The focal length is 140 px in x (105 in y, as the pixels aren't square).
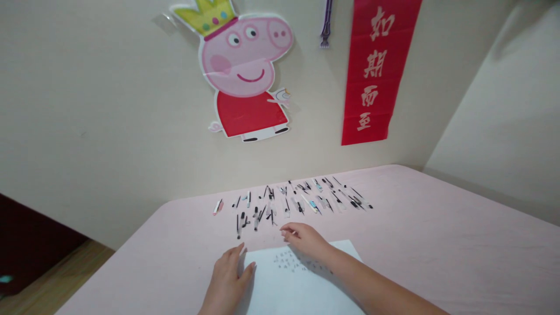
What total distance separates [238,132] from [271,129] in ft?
0.403

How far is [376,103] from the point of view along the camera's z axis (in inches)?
20.88

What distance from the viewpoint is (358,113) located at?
1.779ft

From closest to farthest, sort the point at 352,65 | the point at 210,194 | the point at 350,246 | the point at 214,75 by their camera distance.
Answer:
the point at 350,246, the point at 214,75, the point at 352,65, the point at 210,194

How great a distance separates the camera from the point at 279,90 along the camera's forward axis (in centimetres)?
45.3

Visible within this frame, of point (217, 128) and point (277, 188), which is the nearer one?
point (217, 128)

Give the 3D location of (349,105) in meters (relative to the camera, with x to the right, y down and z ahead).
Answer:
(0.263, -0.274, 0.519)

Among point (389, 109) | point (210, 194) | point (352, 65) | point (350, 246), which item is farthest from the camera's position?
point (210, 194)

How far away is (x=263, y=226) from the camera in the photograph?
1.500 ft

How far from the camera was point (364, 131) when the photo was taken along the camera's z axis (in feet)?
1.939

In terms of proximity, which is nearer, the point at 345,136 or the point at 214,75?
the point at 214,75

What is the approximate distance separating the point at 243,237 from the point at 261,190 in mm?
254

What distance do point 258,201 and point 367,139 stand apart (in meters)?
0.599

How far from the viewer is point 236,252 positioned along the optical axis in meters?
0.342

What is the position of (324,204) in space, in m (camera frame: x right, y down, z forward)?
(0.167, 0.223, 0.510)

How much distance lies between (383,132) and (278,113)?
48.3 cm

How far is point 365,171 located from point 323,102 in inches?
19.87

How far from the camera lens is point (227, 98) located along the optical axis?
0.440 metres

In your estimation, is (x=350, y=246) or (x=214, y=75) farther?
(x=214, y=75)

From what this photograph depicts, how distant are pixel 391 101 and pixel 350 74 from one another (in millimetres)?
225

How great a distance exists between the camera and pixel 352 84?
479mm

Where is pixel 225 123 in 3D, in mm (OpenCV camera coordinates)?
(-192, -171, 490)

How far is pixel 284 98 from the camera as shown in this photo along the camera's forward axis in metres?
0.470
